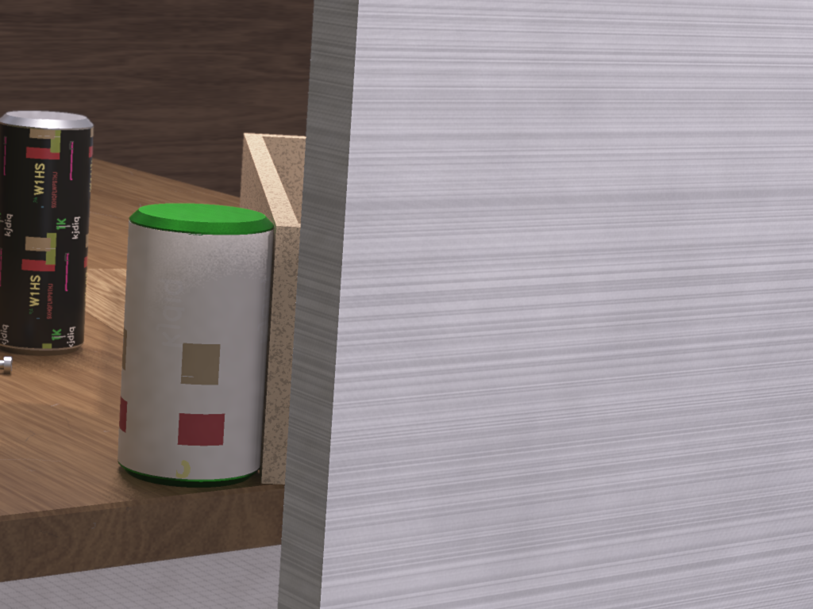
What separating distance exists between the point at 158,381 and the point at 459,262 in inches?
17.43

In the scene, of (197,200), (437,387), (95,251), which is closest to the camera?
(437,387)

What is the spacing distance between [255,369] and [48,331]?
0.935 feet

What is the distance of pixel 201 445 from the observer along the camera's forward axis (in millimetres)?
1051

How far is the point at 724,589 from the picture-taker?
711mm

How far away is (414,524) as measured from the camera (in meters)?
0.634

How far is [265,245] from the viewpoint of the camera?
105.5 centimetres

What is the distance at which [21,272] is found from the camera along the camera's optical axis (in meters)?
1.307

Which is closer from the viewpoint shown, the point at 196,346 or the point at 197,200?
the point at 196,346

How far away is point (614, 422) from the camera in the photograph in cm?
67.1

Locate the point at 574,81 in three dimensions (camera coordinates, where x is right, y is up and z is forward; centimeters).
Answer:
(4.6, 6.1, 63.9)

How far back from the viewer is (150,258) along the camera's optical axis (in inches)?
41.03

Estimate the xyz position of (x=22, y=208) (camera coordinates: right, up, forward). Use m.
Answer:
(-0.214, 0.053, 1.301)

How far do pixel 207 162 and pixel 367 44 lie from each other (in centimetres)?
440.7

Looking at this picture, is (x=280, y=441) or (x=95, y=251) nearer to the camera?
(x=280, y=441)

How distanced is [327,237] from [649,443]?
13.1 cm

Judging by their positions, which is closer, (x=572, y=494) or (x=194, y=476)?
(x=572, y=494)

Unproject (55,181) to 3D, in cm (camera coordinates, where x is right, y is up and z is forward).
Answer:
(-19.5, 6.9, 129.9)

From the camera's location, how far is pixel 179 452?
3.449 feet

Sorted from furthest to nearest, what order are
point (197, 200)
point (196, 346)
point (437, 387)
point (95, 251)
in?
point (197, 200), point (95, 251), point (196, 346), point (437, 387)

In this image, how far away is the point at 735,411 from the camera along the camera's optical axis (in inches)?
27.57

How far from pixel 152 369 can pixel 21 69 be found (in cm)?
365.4

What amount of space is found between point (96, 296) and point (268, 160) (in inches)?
10.34
